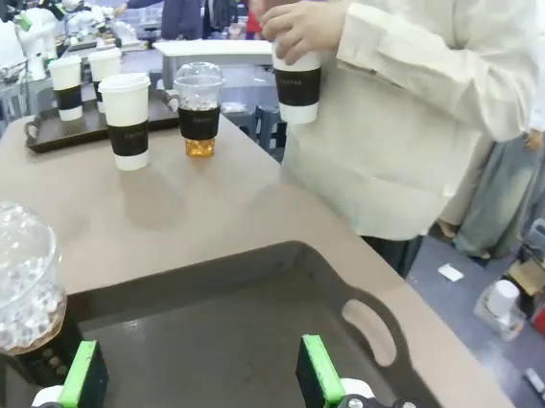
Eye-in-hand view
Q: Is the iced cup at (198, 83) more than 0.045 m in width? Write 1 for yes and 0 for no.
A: 1
